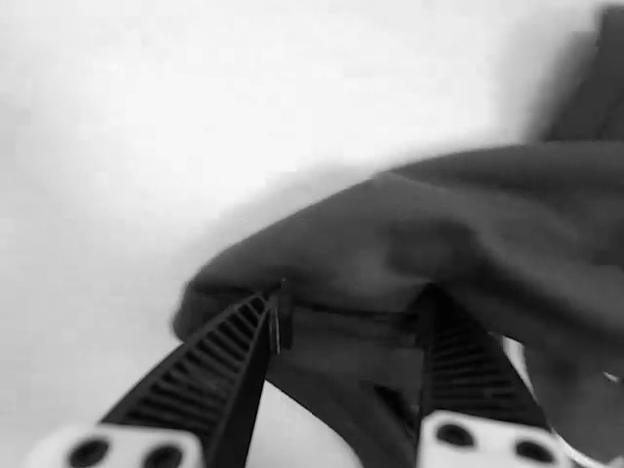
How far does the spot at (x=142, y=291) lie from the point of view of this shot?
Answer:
around 15.8 cm
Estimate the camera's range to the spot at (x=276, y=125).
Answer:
around 13.6 cm
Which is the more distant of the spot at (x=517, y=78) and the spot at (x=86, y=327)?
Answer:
the spot at (x=86, y=327)
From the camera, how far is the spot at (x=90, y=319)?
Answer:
around 16.4 cm
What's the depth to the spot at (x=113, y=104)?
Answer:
around 13.8 cm
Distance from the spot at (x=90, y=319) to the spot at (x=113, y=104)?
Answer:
around 7.9 cm
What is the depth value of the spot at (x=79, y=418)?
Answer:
around 18.0 cm
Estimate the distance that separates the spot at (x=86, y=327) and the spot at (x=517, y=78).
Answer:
around 16.8 cm
